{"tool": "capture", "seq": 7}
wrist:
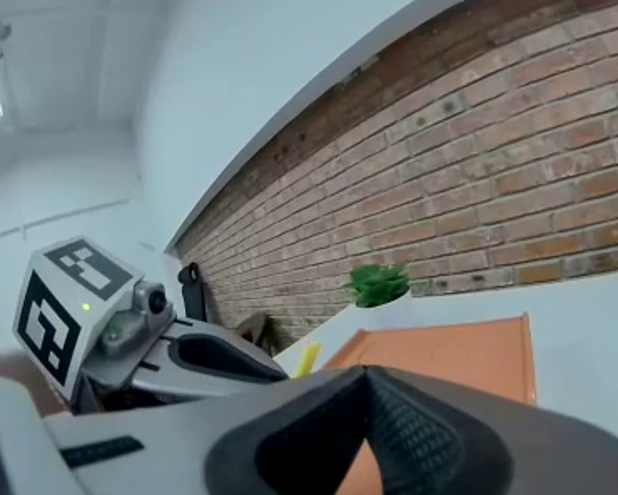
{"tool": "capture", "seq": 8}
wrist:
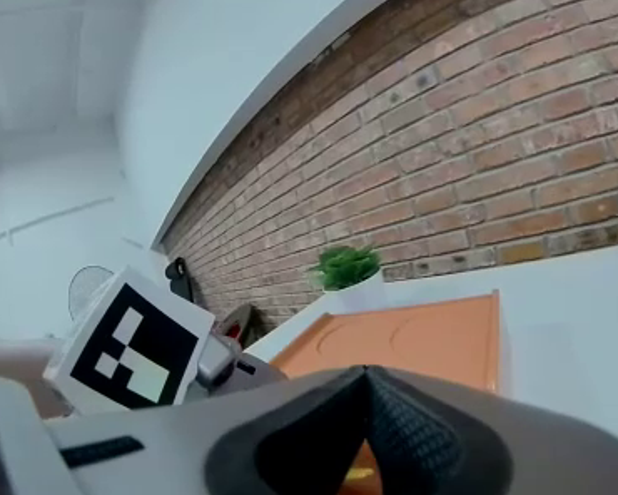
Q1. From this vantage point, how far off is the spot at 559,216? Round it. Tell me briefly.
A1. About 15 in.

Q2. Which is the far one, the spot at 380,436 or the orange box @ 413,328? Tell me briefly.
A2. The orange box @ 413,328 lies farther out.

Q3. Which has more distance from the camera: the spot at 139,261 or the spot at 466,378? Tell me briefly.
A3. The farther one is the spot at 139,261.

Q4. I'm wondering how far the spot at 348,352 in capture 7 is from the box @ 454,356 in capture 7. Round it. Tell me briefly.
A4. The distance is about 6 in.

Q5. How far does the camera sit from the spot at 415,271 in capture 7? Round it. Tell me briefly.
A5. Maybe 29 in.

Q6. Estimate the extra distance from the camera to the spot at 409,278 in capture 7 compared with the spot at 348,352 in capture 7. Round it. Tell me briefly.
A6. My estimate is 17 in.

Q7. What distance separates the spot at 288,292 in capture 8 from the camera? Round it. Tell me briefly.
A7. About 49 in.

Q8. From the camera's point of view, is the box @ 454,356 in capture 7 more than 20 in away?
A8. No.

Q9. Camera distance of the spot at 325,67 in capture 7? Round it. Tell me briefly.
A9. Maybe 25 in.

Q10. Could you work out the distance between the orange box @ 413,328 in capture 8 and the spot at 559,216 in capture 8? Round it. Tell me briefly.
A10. Estimated: 19 in.

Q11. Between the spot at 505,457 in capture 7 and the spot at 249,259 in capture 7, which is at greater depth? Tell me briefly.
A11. The spot at 249,259 in capture 7, by depth.

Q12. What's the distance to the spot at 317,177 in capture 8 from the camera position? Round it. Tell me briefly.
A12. I'd say 34 in.

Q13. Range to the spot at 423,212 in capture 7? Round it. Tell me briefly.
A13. Close to 27 in.

